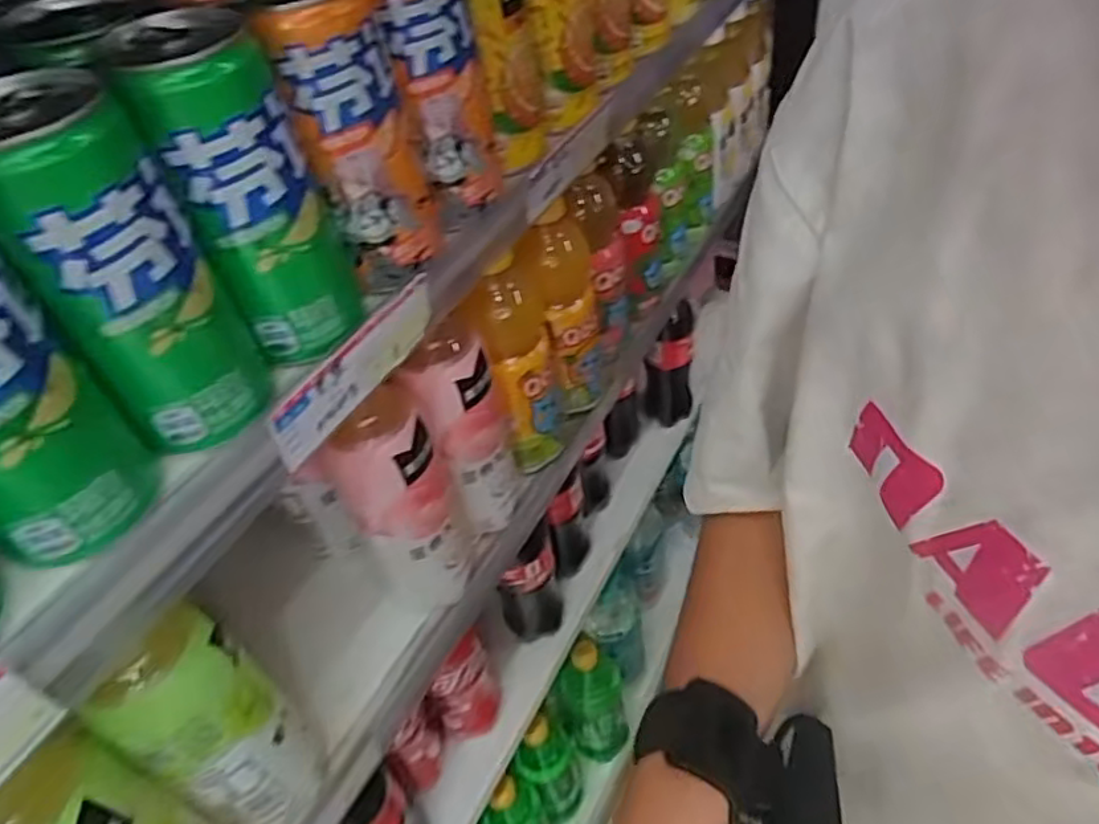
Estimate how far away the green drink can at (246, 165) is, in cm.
32.6
